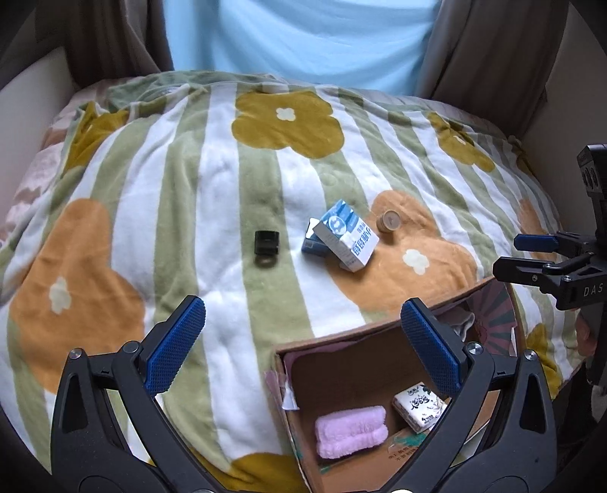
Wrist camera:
range to the pink towel at (351,430) (centimetres) ... 18.2
farther from viewpoint the blue-and-white carton at (343,235) vs the round tan cap at (390,220) ... round tan cap
pixel (276,254) distance from lens (centimetres) ... 33.0
greater camera distance (the striped blanket at (213,182), the light blue curtain at (304,38)) ... light blue curtain
measured depth of the tissue pack at (419,410) (centimetres) ... 18.3
pixel (410,353) depth (from camera) (centimetres) ... 26.3
depth to pixel (459,226) (centimetres) ... 41.6
